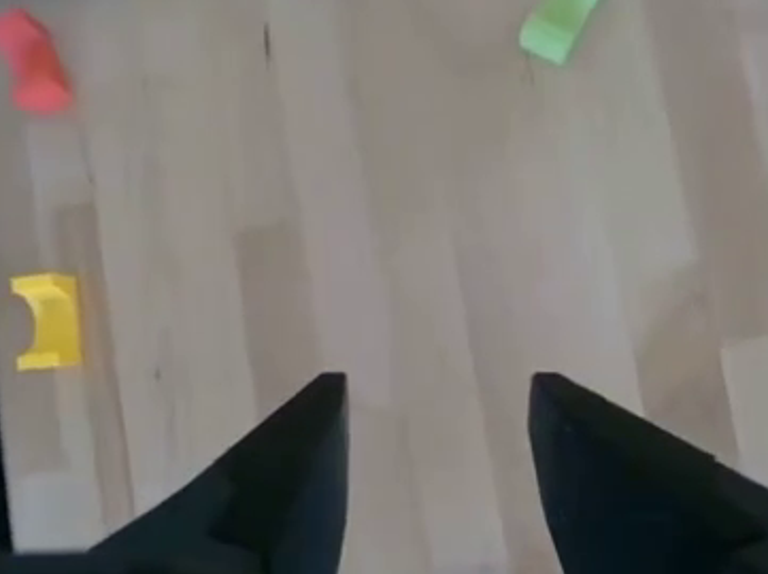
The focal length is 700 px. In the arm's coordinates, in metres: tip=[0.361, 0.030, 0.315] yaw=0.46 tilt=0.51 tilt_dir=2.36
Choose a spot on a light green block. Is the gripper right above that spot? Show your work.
Light green block: at (552, 26)
Spot straight below the gripper: (475, 382)
Offset right in the image ≈ 0.052 m
Offset up in the image ≈ 0.217 m
Image right, in the arm's axes = (cos(yaw), sin(yaw)) = (cos(0.46), sin(0.46)) = (0.896, 0.444)
Image up, in the arm's axes = (-sin(yaw), cos(yaw)) = (-0.444, 0.896)
Move = offset right * image right + offset up * image up = 0.052 * (0.896, 0.444) + 0.217 * (-0.444, 0.896) = (-0.050, 0.218) m
Goal = tip + move = (0.361, 0.030) + (-0.050, 0.218) = (0.311, 0.248) m
Length of the move = sqrt((-0.050)^2 + 0.218^2) = 0.224 m
Lined up (within 0.02 m)? 0.224 >= 0.02, so no
